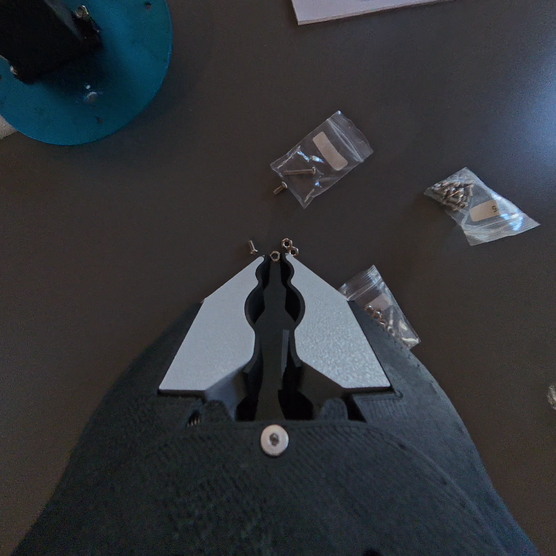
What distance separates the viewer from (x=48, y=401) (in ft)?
0.47

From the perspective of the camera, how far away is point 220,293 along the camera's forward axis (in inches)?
3.96

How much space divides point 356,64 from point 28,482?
348 millimetres

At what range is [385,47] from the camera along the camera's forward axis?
0.17m

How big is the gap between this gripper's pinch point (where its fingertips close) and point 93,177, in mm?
131

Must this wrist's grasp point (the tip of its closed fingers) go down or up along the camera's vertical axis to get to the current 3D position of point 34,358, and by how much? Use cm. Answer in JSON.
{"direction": "down", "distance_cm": 6.3}

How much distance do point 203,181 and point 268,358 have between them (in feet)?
0.42

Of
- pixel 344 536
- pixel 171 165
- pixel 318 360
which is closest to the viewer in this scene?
pixel 344 536

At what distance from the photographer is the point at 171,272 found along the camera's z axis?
0.15 metres

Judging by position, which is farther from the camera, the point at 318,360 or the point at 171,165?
the point at 171,165

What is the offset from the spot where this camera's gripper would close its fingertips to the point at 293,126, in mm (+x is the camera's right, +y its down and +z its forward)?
(13, -94, 12)

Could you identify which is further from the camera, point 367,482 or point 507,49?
point 507,49

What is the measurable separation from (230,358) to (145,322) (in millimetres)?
105

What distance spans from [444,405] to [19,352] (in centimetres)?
21.8

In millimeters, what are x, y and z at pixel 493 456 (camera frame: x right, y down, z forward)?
(146, 121, 157)

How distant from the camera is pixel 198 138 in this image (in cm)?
16.1

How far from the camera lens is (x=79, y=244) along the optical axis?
0.15 m

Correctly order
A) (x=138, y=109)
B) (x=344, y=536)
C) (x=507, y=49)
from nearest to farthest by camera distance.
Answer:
1. (x=344, y=536)
2. (x=138, y=109)
3. (x=507, y=49)

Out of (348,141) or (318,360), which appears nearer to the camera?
(318,360)

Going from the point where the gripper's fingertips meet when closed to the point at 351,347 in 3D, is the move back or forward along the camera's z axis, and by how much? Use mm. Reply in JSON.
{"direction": "back", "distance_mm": 77}

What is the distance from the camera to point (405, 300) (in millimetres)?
162

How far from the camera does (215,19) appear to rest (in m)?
0.17

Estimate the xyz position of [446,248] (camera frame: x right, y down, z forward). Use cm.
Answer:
(12.1, -2.1, 16.7)

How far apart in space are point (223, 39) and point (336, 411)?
0.778 ft

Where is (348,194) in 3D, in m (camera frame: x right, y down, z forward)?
(0.050, -0.059, 0.165)

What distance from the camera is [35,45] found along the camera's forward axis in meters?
0.12

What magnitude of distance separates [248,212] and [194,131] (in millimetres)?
67
